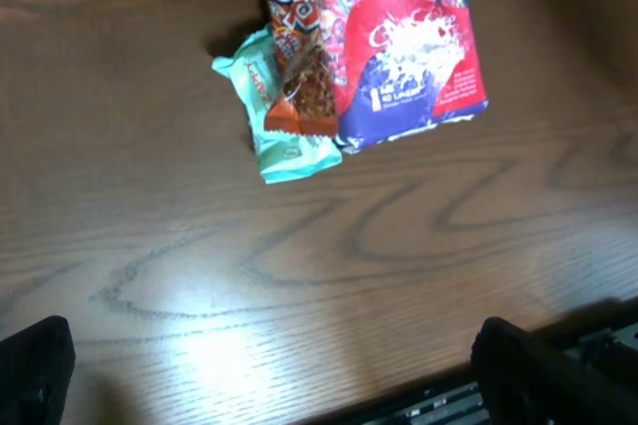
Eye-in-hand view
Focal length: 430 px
- the teal packet lateral side: Right.
- fingertip plane to the teal packet: 22.5 cm.
